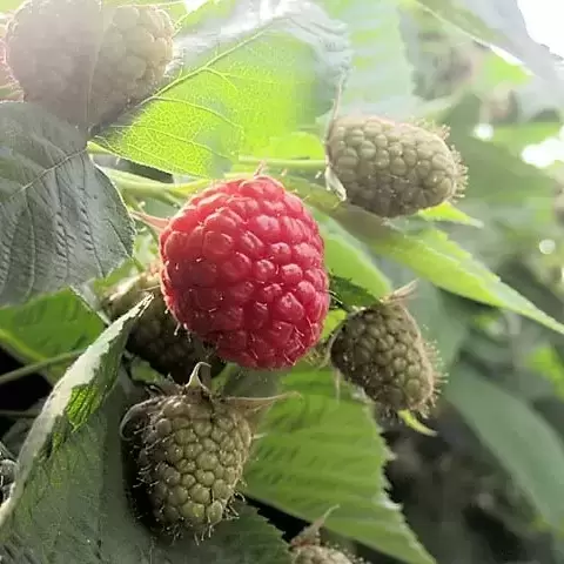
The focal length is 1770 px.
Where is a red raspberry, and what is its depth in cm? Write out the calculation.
Location: (247, 273)
Edges: (212, 186), (284, 364)
Size in the image = sqrt((284 - 212)**2 + (364 - 186)**2) = 192 px
Actual size ~ 2.2 cm
Depth = focal length * actual size / size in the image = 1770 * 2.2 / 192 = 20.3 cm
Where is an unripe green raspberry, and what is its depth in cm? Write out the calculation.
Location: (190, 456)
Edges: (188, 529), (199, 383)
Size in the image = sqrt((199 - 188)**2 + (529 - 383)**2) = 146 px
Actual size ~ 1.6 cm
Depth = focal length * actual size / size in the image = 1770 * 1.6 / 146 = 19.4 cm
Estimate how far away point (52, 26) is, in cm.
19.6
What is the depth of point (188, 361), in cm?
21.6
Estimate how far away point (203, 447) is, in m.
0.199
